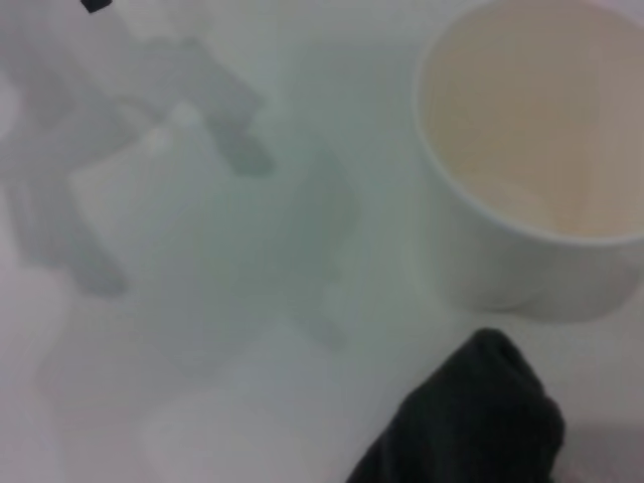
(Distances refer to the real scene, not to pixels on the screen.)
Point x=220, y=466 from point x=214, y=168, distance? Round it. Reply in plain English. About 11 centimeters, straight-line.
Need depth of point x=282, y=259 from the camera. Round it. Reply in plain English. Depth: 23 centimeters.
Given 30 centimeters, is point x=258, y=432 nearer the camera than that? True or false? True.
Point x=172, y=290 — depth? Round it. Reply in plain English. Estimated at 23 centimeters.
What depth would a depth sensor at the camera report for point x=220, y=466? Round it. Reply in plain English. The depth is 20 centimeters.
